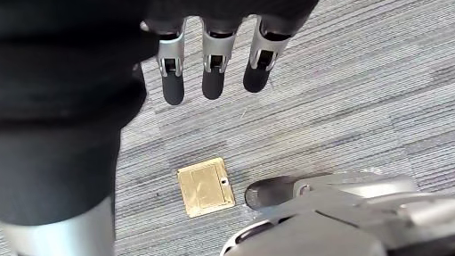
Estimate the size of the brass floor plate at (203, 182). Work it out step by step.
True span ~ 11.3 cm
Endpoints: (198, 163), (212, 212)
Span in the image = sqrt((212 - 198)**2 + (212 - 163)**2) = 51 px
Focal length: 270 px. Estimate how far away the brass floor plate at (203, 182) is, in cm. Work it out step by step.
Distance from the camera = focal length * true span / span in the image = 270 * 11.3 / 51 = 59.8 cm
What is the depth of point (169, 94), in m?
0.19
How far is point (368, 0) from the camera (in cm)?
57.3
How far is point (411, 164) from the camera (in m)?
0.53
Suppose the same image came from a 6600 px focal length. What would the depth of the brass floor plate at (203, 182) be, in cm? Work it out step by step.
Distance from the camera = focal length * true span / span in the image = 6600 * 11.3 / 51 = 1462.4 cm
